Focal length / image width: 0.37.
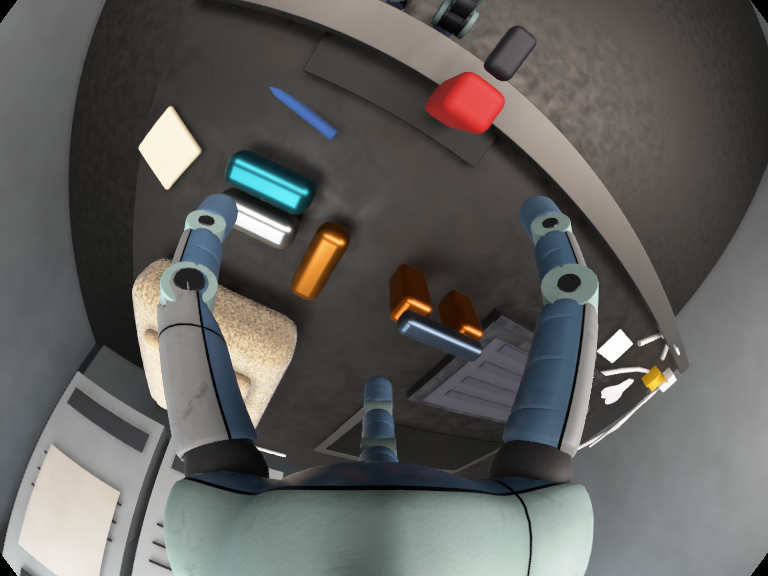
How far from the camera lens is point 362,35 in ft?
0.727

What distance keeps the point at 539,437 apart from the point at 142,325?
1.820 ft

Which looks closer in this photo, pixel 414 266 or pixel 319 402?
pixel 414 266

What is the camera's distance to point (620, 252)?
38.1 cm

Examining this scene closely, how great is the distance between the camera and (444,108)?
20.7 centimetres

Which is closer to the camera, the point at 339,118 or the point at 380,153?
the point at 339,118

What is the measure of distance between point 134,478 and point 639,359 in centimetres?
198.8

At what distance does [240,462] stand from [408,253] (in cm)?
40.5

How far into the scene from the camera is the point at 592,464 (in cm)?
179.0

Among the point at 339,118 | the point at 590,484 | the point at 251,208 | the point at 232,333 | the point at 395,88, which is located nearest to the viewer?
the point at 395,88

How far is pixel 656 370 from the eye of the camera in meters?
0.677

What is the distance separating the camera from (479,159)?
33.5 centimetres

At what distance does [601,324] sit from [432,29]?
0.691 m

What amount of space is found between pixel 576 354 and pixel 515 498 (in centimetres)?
3.6

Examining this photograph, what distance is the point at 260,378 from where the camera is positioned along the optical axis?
427mm

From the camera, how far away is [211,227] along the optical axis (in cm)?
8.7

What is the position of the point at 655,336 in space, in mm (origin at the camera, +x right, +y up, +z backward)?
(843, -151, -573)

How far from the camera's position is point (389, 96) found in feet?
0.947

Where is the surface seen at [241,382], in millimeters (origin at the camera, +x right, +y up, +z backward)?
(-238, -158, -410)

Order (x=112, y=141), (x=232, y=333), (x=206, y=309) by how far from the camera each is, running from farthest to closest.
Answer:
(x=112, y=141)
(x=232, y=333)
(x=206, y=309)

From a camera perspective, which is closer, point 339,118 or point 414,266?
point 339,118

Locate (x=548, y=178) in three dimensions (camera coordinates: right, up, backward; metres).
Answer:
(0.237, 0.158, -0.335)

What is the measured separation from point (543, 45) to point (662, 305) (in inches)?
41.23
